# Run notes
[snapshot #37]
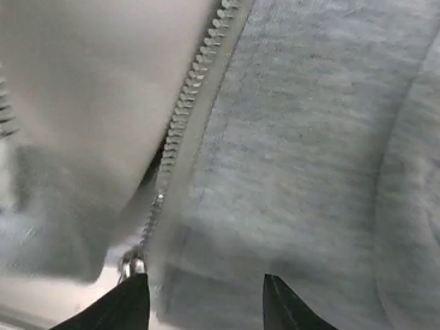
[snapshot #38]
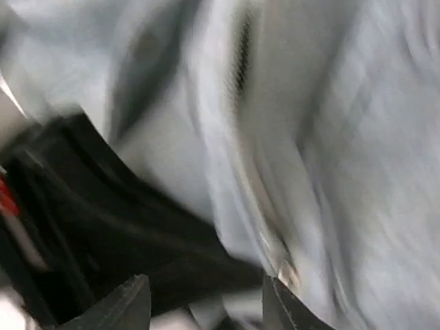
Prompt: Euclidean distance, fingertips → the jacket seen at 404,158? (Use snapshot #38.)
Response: I estimate 11.3 centimetres.

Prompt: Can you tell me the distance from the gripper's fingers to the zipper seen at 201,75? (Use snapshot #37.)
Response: The gap is 6.4 centimetres.

